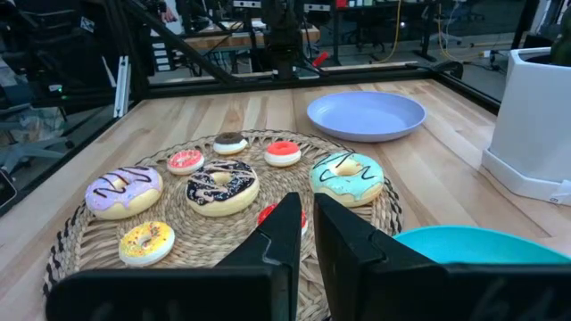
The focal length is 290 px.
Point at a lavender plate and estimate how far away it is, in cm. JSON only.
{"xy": [361, 116], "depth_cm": 53.2}
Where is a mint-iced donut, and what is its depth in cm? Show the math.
Location: (353, 187)
Opposite edges: (316, 163), (380, 192)
Size in the image = √((380 − 316)² + (192 − 163)²) = 70 px
Real size ≈ 7.9 cm
Depth = focal length × real size ÷ size in the image = 290 × 7.9 ÷ 70 = 32.7 cm
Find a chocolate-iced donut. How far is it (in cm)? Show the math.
Location: (223, 187)
Opposite edges: (186, 188), (258, 188)
Size in the image = 258 − 186 = 72 px
Real size ≈ 7.7 cm
Depth = focal length × real size ÷ size in the image = 290 × 7.7 ÷ 72 = 31.0 cm
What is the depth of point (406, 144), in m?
0.44
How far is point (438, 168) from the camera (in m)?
0.38
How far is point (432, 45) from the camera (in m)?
4.31
